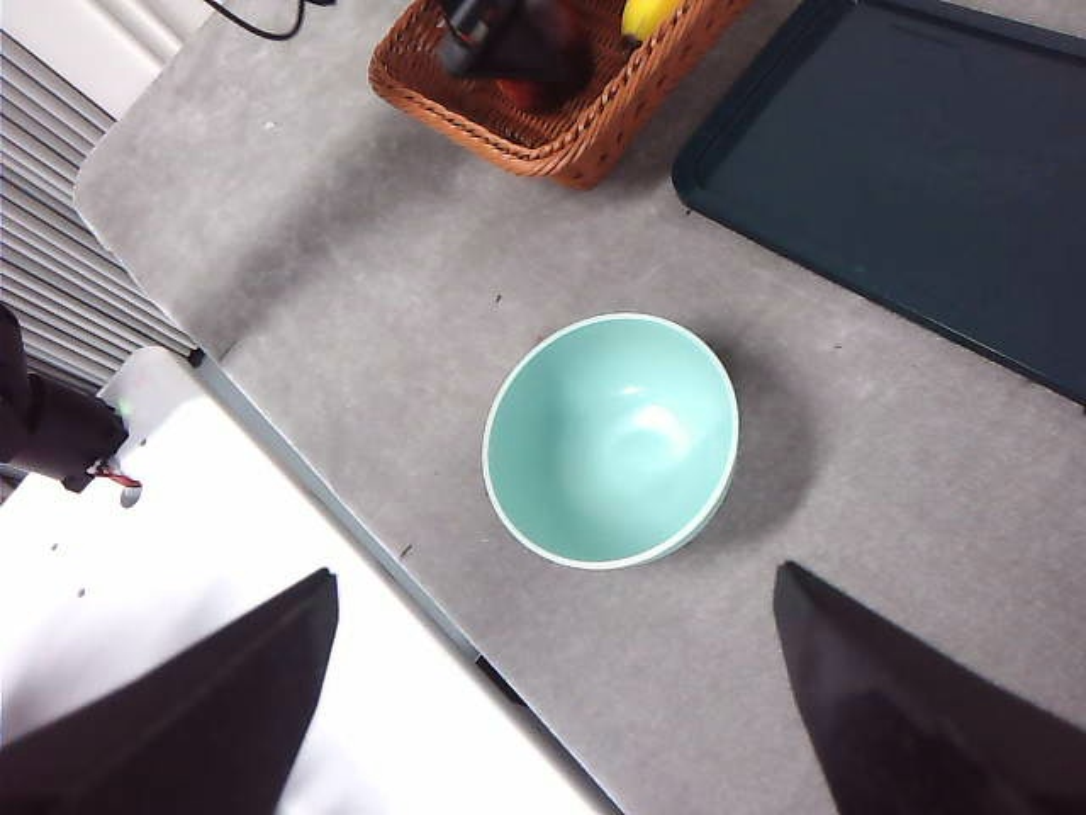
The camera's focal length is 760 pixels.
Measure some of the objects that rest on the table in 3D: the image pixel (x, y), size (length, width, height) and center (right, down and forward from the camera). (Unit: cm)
- mint green bowl: [613, 442], [11.7, 11.0, 6.2], [3.7, 2.1, 36.3] cm

